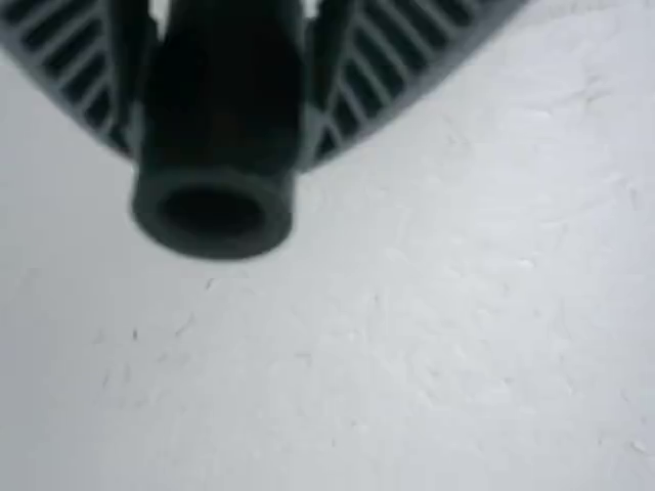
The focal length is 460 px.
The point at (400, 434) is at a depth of 24.6 centimetres.
